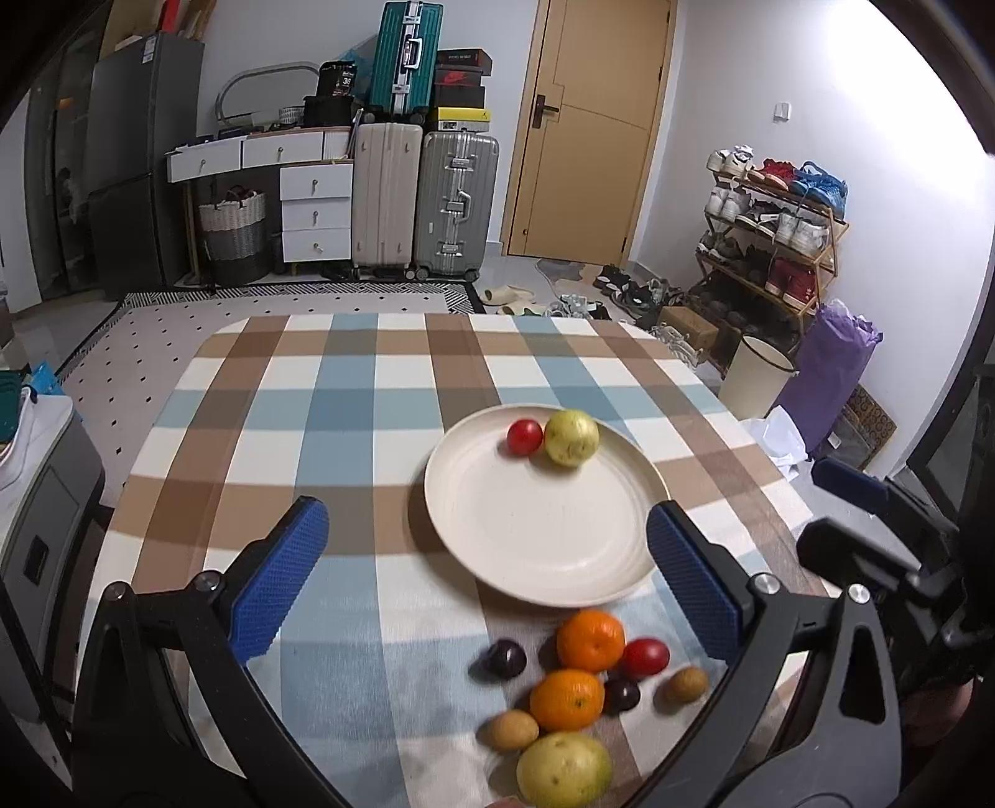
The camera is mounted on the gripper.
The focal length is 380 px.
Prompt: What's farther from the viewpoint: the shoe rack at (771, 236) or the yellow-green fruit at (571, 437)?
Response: The shoe rack

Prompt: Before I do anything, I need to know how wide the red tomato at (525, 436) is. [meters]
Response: 0.032 m

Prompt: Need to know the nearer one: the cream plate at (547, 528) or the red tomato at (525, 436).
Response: The cream plate

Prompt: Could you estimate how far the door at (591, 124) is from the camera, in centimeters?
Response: 186.8 cm

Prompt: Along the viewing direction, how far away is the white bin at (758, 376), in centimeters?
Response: 106.4 cm

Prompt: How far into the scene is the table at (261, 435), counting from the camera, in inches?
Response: 12.0 in

